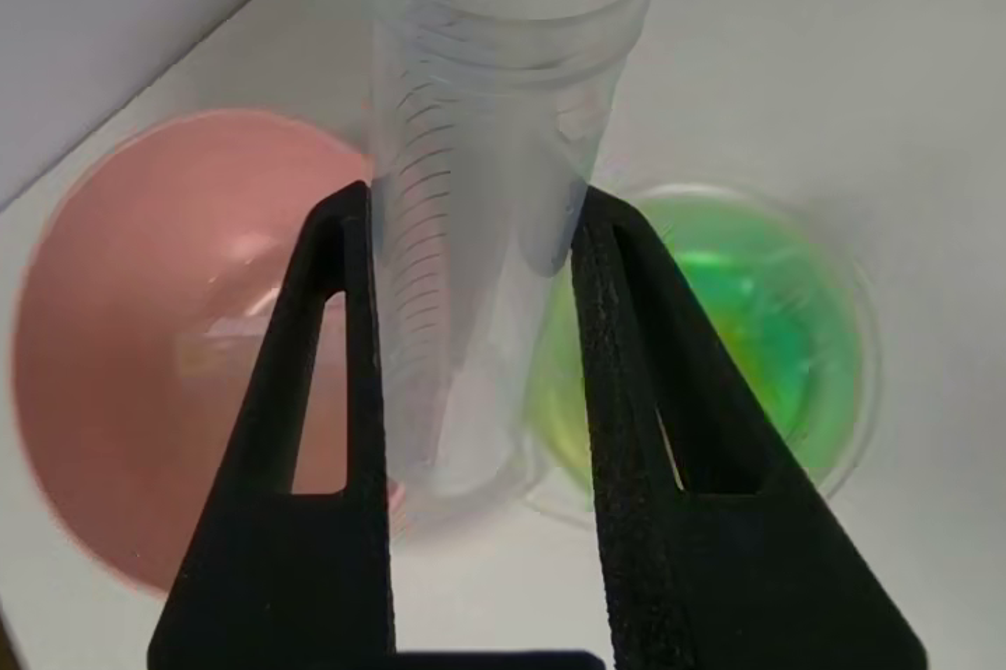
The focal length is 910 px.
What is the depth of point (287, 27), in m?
0.370
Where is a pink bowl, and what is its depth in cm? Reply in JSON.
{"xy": [160, 259], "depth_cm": 33.2}
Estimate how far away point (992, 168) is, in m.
0.283
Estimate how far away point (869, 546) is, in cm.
28.1
